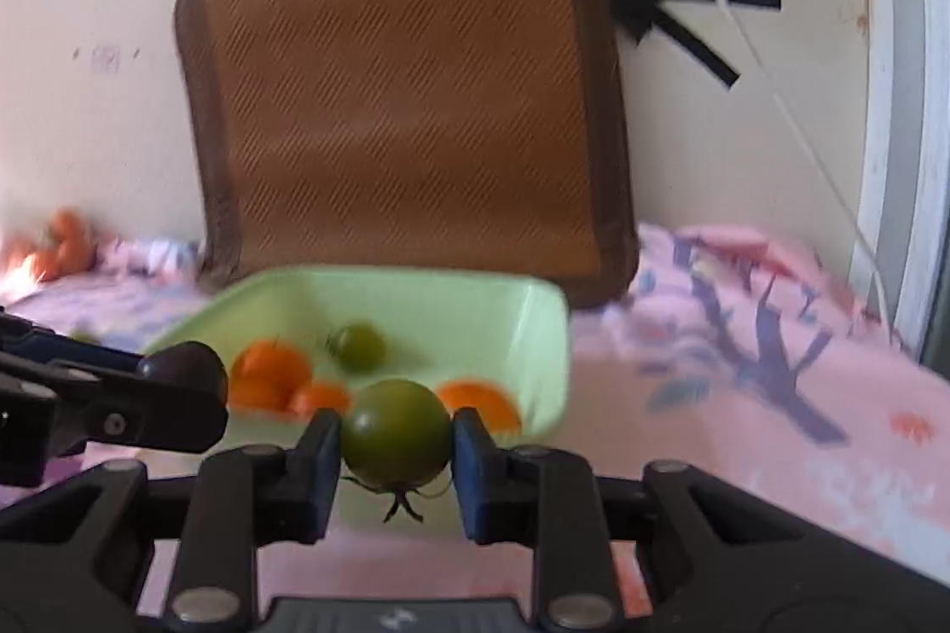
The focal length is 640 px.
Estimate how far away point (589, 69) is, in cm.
47.4
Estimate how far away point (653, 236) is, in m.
0.499
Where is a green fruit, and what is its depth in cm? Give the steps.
Location: (396, 427)
Edge pixels: (396, 380), (396, 490)
Apparent size = 490 − 380 = 110 px
Actual size ≈ 2.3 cm
Depth = focal length × actual size / apparent size = 640 × 2.3 / 110 = 13.4 cm
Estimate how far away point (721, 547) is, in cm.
6.4
